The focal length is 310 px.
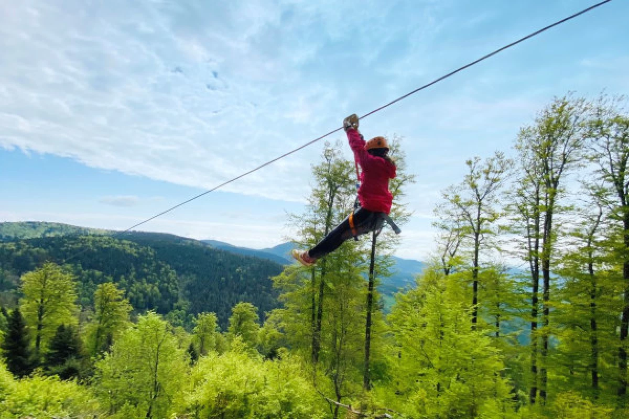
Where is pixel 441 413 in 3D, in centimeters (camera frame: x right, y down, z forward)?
(392, 629, 959)

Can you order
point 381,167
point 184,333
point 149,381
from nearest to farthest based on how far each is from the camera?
1. point 381,167
2. point 149,381
3. point 184,333

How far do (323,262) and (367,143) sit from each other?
40.9 feet

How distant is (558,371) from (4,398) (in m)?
23.2

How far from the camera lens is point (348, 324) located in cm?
1416

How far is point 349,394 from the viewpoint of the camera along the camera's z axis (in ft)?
47.3

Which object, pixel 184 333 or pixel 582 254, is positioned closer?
pixel 582 254

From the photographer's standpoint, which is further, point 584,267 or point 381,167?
point 584,267

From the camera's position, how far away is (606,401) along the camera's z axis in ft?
35.4

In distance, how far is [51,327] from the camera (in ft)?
94.5

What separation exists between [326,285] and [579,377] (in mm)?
10895

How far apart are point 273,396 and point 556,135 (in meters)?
16.3

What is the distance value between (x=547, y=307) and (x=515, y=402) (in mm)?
4258

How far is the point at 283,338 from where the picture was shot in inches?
732

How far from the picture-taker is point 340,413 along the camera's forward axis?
1421 centimetres

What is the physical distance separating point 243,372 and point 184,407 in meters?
3.87

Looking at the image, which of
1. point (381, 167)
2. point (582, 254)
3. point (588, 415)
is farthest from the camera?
point (582, 254)

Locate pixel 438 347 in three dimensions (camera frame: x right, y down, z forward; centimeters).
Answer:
(450, 502, 1130)

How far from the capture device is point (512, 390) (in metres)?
21.5

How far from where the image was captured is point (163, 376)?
18484 millimetres

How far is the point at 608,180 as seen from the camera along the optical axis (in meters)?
11.3

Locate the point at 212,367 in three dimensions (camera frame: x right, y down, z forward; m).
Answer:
(-4.63, 7.20, 14.14)

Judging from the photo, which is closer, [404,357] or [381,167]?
[381,167]
